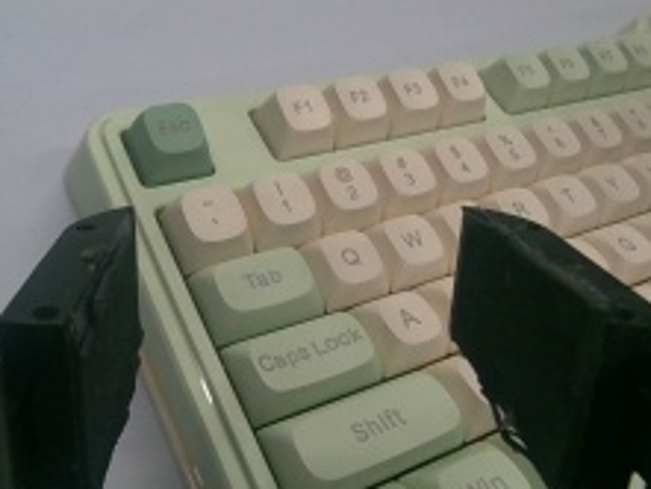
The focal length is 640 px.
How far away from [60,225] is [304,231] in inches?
2.88

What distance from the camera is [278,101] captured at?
0.563 feet

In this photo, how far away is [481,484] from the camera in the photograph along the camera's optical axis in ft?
0.422

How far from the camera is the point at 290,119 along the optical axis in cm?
17.0

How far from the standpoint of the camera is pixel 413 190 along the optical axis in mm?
171

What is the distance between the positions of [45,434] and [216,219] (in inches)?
3.19

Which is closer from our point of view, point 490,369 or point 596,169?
point 490,369

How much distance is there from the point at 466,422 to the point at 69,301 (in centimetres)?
9.4

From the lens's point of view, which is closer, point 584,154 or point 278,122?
point 278,122

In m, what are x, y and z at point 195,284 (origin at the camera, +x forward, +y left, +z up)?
(0.139, 0.029, -0.009)

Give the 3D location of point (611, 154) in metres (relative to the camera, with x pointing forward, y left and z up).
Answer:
(0.212, -0.087, 0.028)

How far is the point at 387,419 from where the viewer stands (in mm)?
130

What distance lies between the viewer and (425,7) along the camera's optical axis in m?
0.310

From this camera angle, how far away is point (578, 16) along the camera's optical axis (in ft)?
1.135

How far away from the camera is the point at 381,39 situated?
283mm

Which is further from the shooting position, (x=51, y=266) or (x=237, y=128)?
(x=237, y=128)

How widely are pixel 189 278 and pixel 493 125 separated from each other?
0.115 m

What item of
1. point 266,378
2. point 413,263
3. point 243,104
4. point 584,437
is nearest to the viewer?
point 584,437

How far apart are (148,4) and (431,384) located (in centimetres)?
19.6

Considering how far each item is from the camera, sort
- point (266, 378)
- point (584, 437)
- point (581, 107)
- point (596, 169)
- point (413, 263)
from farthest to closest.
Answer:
point (581, 107) → point (596, 169) → point (413, 263) → point (266, 378) → point (584, 437)

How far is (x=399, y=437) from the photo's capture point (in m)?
0.128

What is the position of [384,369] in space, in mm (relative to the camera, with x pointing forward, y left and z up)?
(142, -12, -27)

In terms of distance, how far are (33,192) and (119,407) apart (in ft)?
0.388
